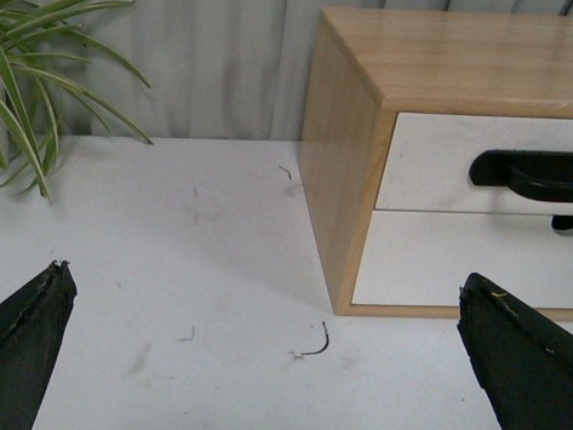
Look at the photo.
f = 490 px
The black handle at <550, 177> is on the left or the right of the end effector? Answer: right
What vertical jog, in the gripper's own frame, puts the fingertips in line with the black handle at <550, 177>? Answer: 0.103 m down
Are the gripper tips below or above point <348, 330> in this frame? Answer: above
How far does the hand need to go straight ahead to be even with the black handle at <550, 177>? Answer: about 0.206 m
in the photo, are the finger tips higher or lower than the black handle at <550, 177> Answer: lower
